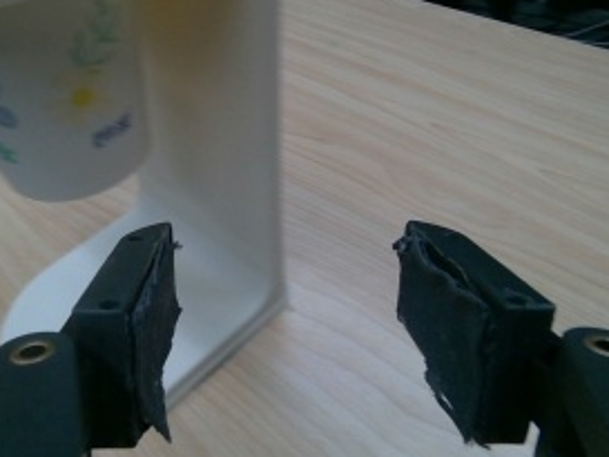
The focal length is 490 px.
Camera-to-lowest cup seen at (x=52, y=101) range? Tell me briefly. It's about 131 mm away.
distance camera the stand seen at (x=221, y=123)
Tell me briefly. Around 178 mm.
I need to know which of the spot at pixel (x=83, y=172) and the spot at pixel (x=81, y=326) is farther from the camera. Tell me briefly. The spot at pixel (x=83, y=172).
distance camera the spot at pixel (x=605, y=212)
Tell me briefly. That's 294 mm.
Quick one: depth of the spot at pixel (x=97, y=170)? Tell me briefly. The depth is 154 mm.
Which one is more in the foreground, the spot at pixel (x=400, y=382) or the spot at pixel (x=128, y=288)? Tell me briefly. Pretty sure it's the spot at pixel (x=128, y=288).
